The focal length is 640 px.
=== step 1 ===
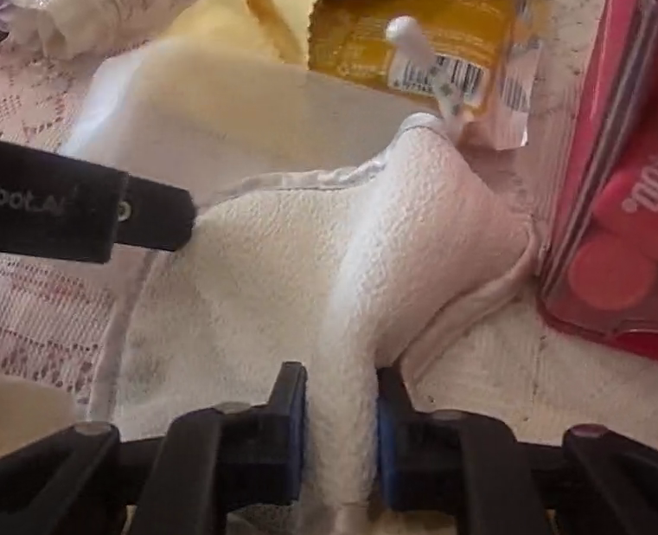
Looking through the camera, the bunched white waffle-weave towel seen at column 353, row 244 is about 5.6 inches away.
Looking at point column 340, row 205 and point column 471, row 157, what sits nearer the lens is point column 340, row 205.
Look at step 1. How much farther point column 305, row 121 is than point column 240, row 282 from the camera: 1.6 inches.
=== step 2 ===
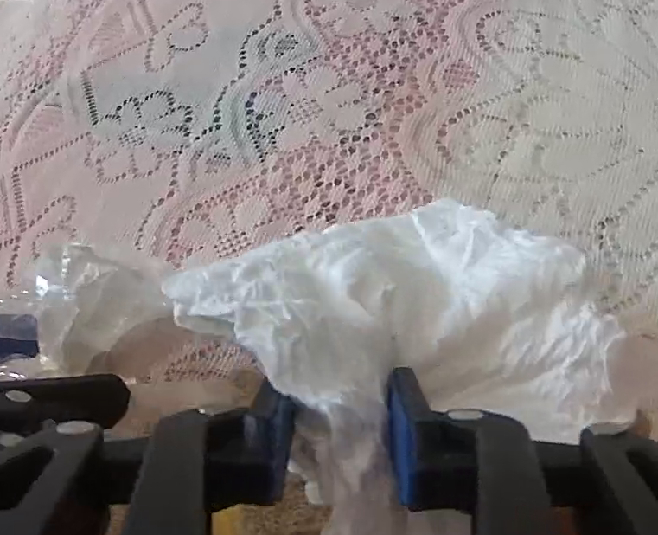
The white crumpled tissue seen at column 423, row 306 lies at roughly 6.1 inches from the camera.
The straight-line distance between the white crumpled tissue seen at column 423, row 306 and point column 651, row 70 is 8.0 inches.
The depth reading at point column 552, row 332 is 5.9 inches.
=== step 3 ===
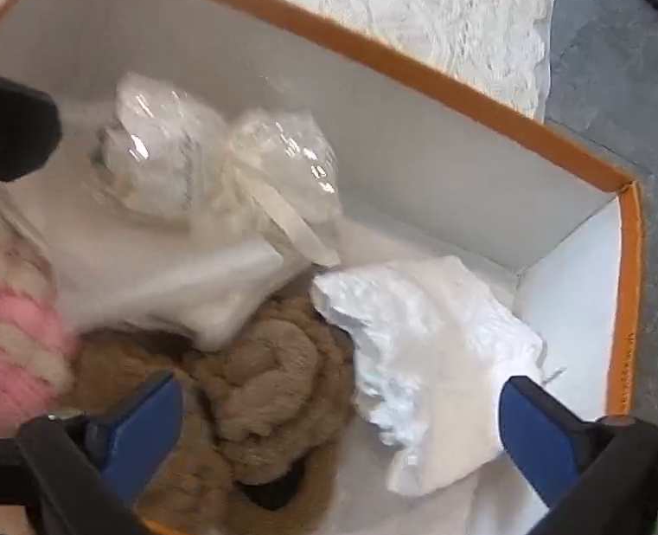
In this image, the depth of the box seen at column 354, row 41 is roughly 10.6 inches.
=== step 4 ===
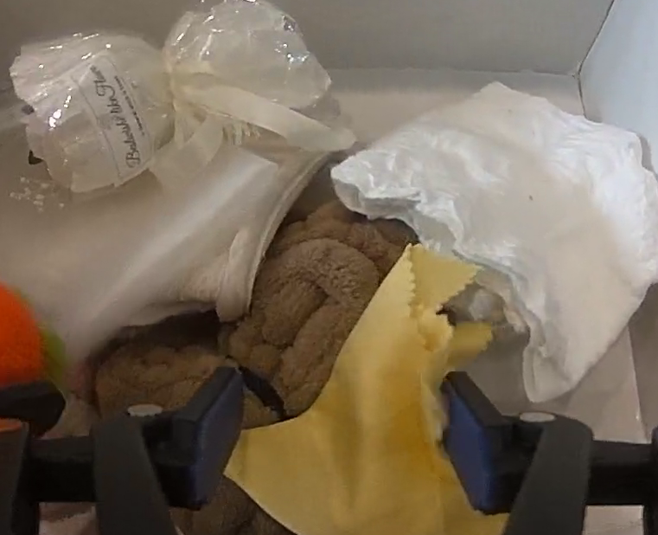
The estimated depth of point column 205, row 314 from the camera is 7.9 inches.
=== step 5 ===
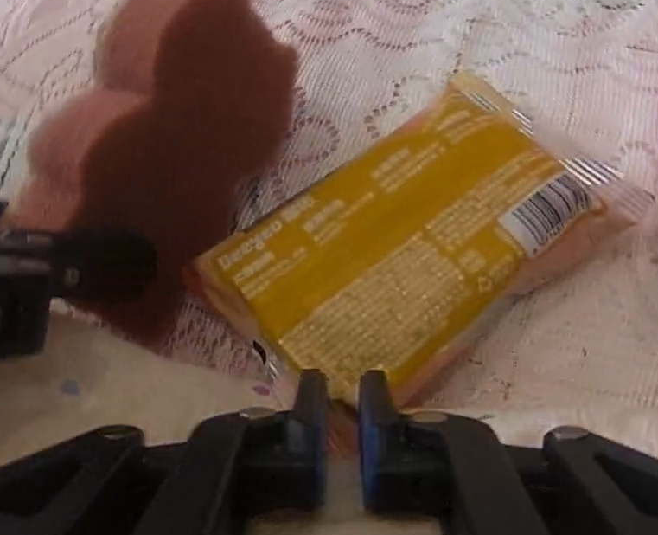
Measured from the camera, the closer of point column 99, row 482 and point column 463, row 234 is point column 99, row 482.
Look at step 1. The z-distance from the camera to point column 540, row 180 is 8.2 inches.
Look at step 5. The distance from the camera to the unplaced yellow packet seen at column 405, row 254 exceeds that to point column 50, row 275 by 1.9 inches.
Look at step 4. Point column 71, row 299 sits 7.4 inches from the camera.
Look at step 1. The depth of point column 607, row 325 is 6.8 inches.
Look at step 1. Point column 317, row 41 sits 8.0 inches from the camera.
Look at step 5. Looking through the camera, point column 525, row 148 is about 7.6 inches away.
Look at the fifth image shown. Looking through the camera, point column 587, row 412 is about 7.1 inches away.
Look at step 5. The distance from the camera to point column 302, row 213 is 7.8 inches.
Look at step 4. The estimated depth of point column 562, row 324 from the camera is 7.5 inches.
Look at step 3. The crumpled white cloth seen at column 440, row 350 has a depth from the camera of 11.4 inches.
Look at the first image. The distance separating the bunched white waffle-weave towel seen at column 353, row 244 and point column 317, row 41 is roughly 3.6 inches.
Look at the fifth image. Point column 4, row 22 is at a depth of 13.5 inches.
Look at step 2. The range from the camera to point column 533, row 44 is 11.4 inches.
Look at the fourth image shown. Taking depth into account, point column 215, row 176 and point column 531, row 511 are 6.1 inches apart.
